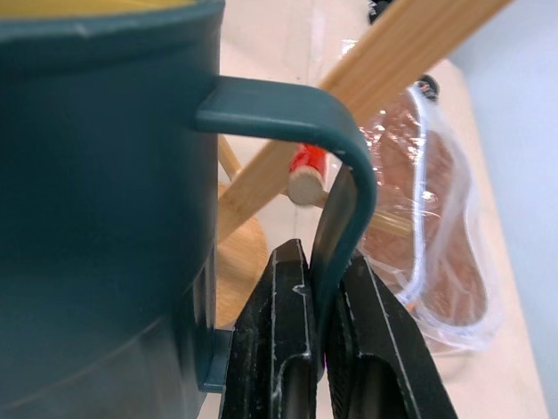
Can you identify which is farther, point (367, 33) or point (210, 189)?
point (367, 33)

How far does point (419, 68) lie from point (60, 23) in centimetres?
9.0

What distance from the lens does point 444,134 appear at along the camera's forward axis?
1.098 ft

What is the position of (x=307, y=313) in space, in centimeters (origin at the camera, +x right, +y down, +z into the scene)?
(0.5, 1.9, 6.5)

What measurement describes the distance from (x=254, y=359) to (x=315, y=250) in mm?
27

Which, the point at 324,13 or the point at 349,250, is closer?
the point at 349,250

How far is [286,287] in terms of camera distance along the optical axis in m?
0.071

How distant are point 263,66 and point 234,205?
0.279 metres

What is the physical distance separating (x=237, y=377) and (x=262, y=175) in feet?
0.312

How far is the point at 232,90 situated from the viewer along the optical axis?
60 mm

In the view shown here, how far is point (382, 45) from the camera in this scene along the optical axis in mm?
99

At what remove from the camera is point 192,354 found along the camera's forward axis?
0.288 ft

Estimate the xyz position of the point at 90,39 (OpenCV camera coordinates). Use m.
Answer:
(-0.025, -0.023, 0.046)

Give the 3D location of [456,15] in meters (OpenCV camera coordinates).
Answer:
(0.045, -0.049, 0.089)

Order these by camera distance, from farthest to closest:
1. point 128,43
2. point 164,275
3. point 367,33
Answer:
point 367,33 → point 164,275 → point 128,43

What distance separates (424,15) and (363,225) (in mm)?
65

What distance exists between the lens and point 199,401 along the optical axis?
105mm

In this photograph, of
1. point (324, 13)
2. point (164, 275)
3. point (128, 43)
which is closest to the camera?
point (128, 43)

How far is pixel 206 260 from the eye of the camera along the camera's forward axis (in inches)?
3.20

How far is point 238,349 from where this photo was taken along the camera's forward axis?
6.1cm

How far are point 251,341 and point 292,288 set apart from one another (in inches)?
0.56

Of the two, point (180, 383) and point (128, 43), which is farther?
point (180, 383)

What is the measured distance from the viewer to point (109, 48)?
0.158ft
